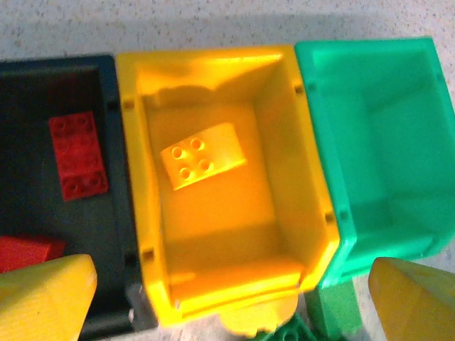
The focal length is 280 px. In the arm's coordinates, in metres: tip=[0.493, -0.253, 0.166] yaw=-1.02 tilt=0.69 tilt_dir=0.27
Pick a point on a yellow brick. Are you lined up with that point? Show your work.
Yellow brick: at (201, 155)
Spot straight below the gripper: (193, 242)
Offset right in the image ~ 0.001 m
Offset up in the image ~ 0.067 m
Image right, in the arm's axes = (cos(yaw), sin(yaw)) = (cos(-1.02), sin(-1.02)) = (0.523, -0.852)
Image up, in the arm's axes = (-sin(yaw), cos(yaw)) = (0.852, 0.523)
Move = offset right * image right + offset up * image up = 0.001 * (0.523, -0.852) + 0.067 * (0.852, 0.523) = (0.058, 0.034) m
Goal = tip + move = (0.493, -0.253) + (0.058, 0.034) = (0.551, -0.219) m
Length of the move = sqrt(0.058**2 + 0.034**2) = 0.067 m
Lined up (within 0.02 m)? 0.067 >= 0.02, so no
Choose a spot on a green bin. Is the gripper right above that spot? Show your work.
Green bin: at (320, 142)
Spot straight below the gripper: (193, 242)
Offset right in the image ~ 0.075 m
Offset up in the image ~ 0.070 m
Image right, in the arm's axes = (cos(yaw), sin(yaw)) = (cos(-1.02), sin(-1.02)) = (0.523, -0.852)
Image up, in the arm's axes = (-sin(yaw), cos(yaw)) = (0.852, 0.523)
Move = offset right * image right + offset up * image up = 0.075 * (0.523, -0.852) + 0.070 * (0.852, 0.523) = (0.099, -0.027) m
Goal = tip + move = (0.493, -0.253) + (0.099, -0.027) = (0.592, -0.280) m
Length of the move = sqrt(0.099**2 + (-0.027)**2) = 0.103 m
Lined up (within 0.02 m)? 0.103 >= 0.02, so no
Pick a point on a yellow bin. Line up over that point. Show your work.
Yellow bin: at (135, 177)
Spot straight below the gripper: (193, 242)
Offset right in the image ~ -0.041 m
Offset up in the image ~ 0.042 m
Image right, in the arm's axes = (cos(yaw), sin(yaw)) = (cos(-1.02), sin(-1.02)) = (0.523, -0.852)
Image up, in the arm's axes = (-sin(yaw), cos(yaw)) = (0.852, 0.523)
Move = offset right * image right + offset up * image up = -0.041 * (0.523, -0.852) + 0.042 * (0.852, 0.523) = (0.014, 0.057) m
Goal = tip + move = (0.493, -0.253) + (0.014, 0.057) = (0.507, -0.196) m
Length of the move = sqrt(0.014**2 + 0.057**2) = 0.059 m
Lined up already (within 0.02 m)? 0.059 >= 0.02, so no
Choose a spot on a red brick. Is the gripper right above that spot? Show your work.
Red brick: at (78, 155)
Spot straight below the gripper: (193, 242)
Offset right in the image ~ -0.091 m
Offset up in the image ~ 0.066 m
Image right, in the arm's axes = (cos(yaw), sin(yaw)) = (cos(-1.02), sin(-1.02)) = (0.523, -0.852)
Image up, in the arm's axes = (-sin(yaw), cos(yaw)) = (0.852, 0.523)
Move = offset right * image right + offset up * image up = -0.091 * (0.523, -0.852) + 0.066 * (0.852, 0.523) = (0.009, 0.112) m
Goal = tip + move = (0.493, -0.253) + (0.009, 0.112) = (0.502, -0.141) m
Length of the move = sqrt(0.009**2 + 0.112**2) = 0.112 m
Lined up (within 0.02 m)? 0.112 >= 0.02, so no
